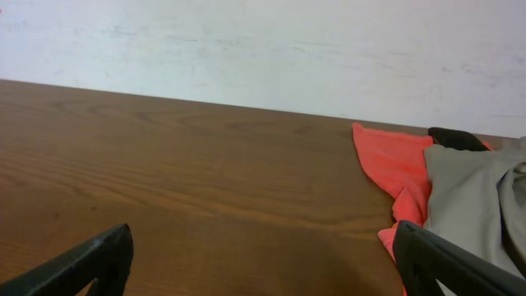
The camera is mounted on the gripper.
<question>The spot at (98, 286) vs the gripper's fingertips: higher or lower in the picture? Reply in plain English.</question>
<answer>The spot at (98, 286) is lower in the picture.</answer>
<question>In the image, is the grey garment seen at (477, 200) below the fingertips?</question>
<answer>No.</answer>
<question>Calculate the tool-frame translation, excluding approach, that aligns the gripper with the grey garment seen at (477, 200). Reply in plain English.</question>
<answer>Go 23.9 cm to the right and 10.4 cm down.</answer>
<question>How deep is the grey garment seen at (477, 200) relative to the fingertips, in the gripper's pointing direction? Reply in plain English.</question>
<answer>It's 17.1 cm.</answer>
